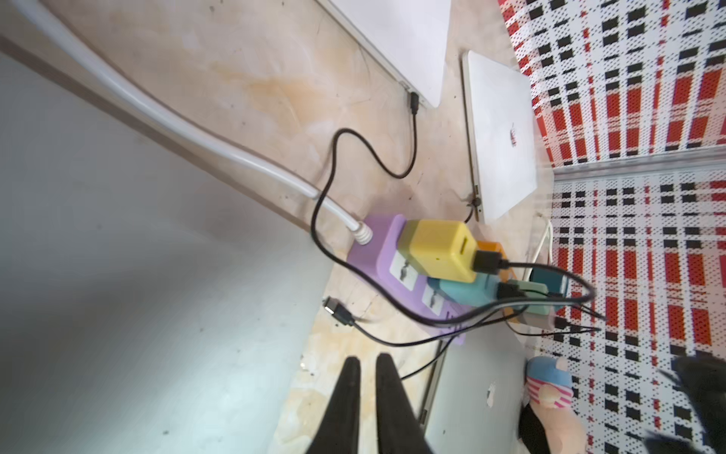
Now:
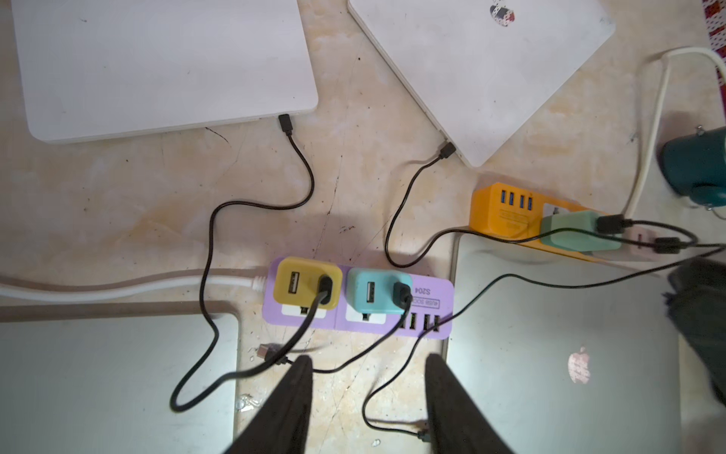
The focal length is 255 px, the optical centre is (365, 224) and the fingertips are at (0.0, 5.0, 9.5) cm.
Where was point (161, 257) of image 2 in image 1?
[274, 137]
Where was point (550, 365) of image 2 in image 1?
[480, 388]
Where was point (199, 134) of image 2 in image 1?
[353, 47]
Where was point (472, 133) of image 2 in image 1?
[490, 201]
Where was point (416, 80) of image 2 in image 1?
[479, 142]
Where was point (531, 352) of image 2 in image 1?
[476, 375]
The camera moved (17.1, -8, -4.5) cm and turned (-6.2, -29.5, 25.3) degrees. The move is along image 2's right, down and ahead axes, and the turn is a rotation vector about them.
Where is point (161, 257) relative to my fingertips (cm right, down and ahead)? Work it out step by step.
Match in image 1: (274, 137)
Lens distortion: small
Corrected for the turn = (274, 137) rotated by (6.2, 29.5, -25.3) degrees = (371, 131)
Disparity in x = 371 - 161 = 210 px
Pixels from centre = 371 - 365 = 6 px
Depth = (focal length * move right - pixels from centre * move ahead) / disparity = (255 * 17.1 - 6 * (-4.5)) / 210 = (4360.5 - (-27)) / 210 = 4387.5 / 210 = 20.9 cm
Right of the camera: about -16.8 cm
Down from the camera: about 2.5 cm
Offset = (right, down, depth) - fingertips = (-16.8, 2.5, 20.9) - (0.0, 5.0, 9.5) = (-16.8, -2.5, 11.4) cm
Between the fingers? no
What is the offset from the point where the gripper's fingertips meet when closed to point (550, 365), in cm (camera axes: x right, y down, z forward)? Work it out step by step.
Match in image 1: (480, 388)
Lens distortion: small
Corrected for the turn = (480, 388) rotated by (6.2, 29.5, -25.3) degrees = (799, 303)
Disparity in x = 799 - 550 = 249 px
Pixels from centre = 799 - 365 = 434 px
Depth = (focal length * move right - pixels from centre * move ahead) / disparity = (255 * 17.1 - 434 * (-4.5)) / 249 = (4360.5 - (-1953)) / 249 = 6313.5 / 249 = 25.4 cm
Right of the camera: about 18.5 cm
Down from the camera: about 13.2 cm
Offset = (right, down, depth) - fingertips = (18.5, 13.2, 25.4) - (0.0, 5.0, 9.5) = (18.5, 8.2, 15.9) cm
Between the fingers? no
